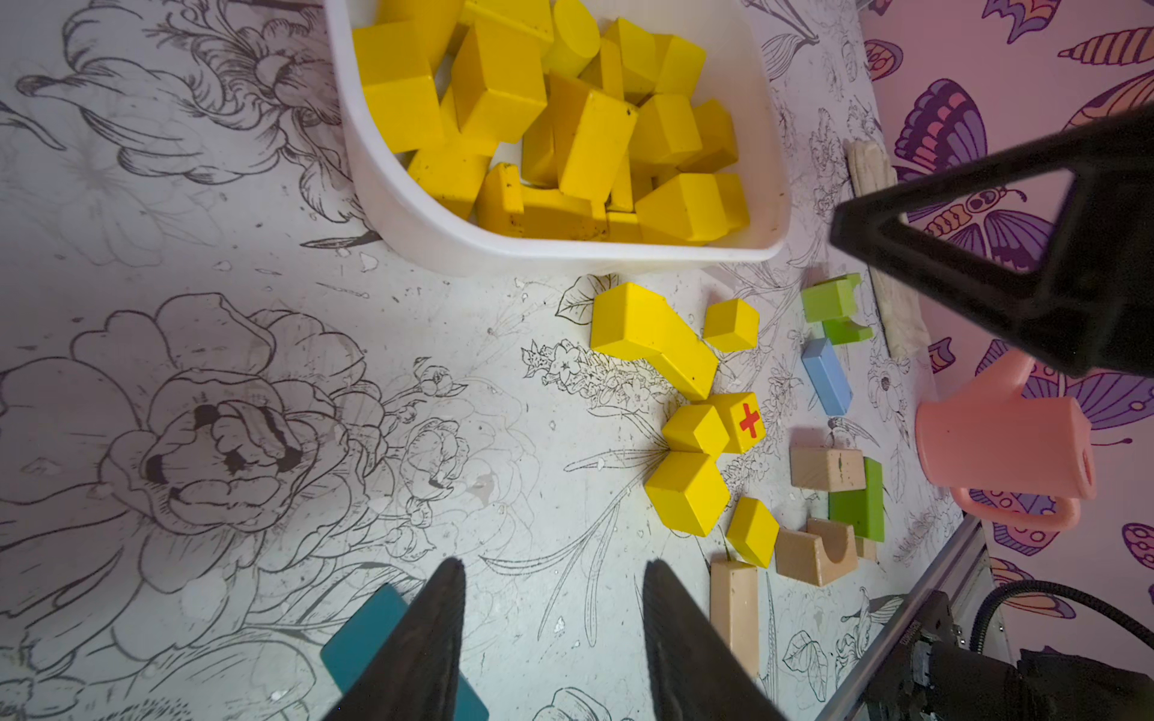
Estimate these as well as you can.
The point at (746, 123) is 5.1 cm above the work surface.
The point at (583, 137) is 5.0 cm above the work surface.
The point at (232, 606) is 0.0 cm above the work surface.
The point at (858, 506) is 2.3 cm above the work surface.
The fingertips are 9.3 cm off the work surface.
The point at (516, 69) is 4.8 cm above the work surface.
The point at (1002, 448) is 7.0 cm above the work surface.
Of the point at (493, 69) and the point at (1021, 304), the point at (1021, 304) is higher.
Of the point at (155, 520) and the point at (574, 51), the point at (574, 51) is higher.
